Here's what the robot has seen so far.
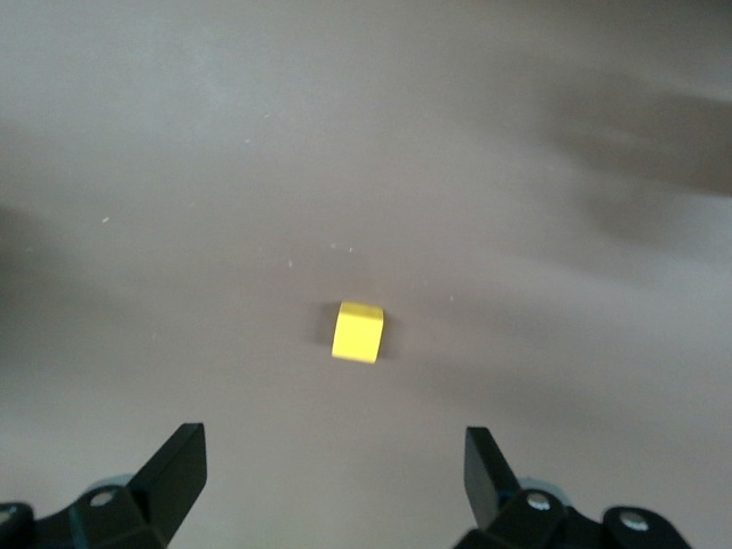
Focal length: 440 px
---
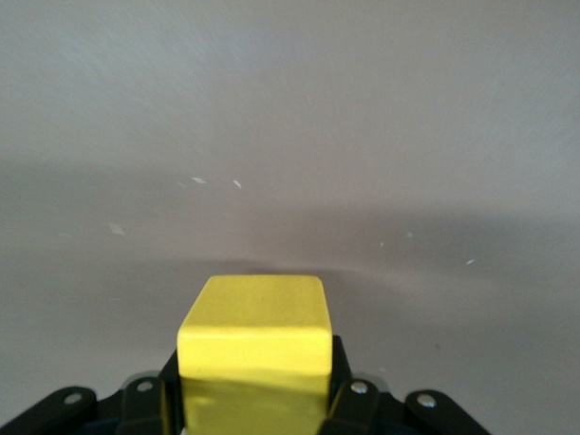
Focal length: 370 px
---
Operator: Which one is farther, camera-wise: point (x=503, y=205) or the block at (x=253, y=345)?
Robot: Point (x=503, y=205).
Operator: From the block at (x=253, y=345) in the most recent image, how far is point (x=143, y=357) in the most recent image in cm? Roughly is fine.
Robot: 14 cm.
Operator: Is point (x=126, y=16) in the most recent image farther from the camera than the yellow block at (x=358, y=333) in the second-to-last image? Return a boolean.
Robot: False
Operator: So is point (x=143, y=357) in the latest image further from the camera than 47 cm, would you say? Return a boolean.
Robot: False
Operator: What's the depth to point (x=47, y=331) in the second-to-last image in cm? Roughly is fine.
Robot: 54 cm.
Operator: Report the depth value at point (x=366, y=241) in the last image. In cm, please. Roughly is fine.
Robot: 20 cm.
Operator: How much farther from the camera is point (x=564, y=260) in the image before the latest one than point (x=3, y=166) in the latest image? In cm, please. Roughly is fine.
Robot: 31 cm.
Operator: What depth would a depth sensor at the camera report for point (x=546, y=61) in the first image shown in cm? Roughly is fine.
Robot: 46 cm.
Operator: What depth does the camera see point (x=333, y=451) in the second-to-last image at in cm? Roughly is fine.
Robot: 57 cm.
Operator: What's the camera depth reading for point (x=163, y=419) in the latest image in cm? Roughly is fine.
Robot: 10 cm.
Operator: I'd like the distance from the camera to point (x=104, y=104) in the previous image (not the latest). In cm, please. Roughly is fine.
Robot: 48 cm.
